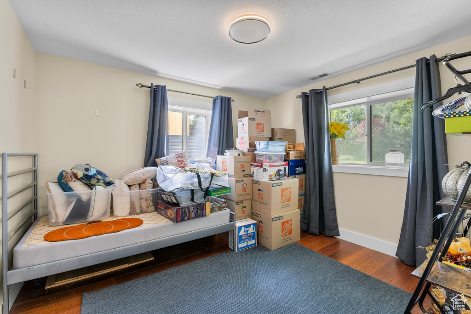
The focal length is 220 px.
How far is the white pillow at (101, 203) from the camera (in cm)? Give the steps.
Endpoints: (102, 186), (97, 220)
True size ≈ 35.7 cm
Size in pixels = √((102 − 97)² + (220 − 186)²) = 34 px
Distance from the camera = focal length × true size / size in pixels = 220 × 35.7 / 34 = 231.0 cm
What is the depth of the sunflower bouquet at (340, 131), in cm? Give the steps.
Endpoints: (329, 129), (349, 129)
True size ≈ 29.3 cm
Size in pixels = 349 − 329 = 20 px
Distance from the camera = focal length × true size / size in pixels = 220 × 29.3 / 20 = 322.3 cm
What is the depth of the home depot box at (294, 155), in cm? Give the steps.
Endpoints: (284, 156), (305, 155)
True size ≈ 34.4 cm
Size in pixels = √((305 − 284)² + (156 − 155)²) = 21 px
Distance from the camera = focal length × true size / size in pixels = 220 × 34.4 / 21 = 360.4 cm
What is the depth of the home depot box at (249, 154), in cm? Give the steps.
Endpoints: (241, 150), (256, 150)
True size ≈ 22.3 cm
Size in pixels = 256 − 241 = 15 px
Distance from the camera = focal length × true size / size in pixels = 220 × 22.3 / 15 = 327.1 cm
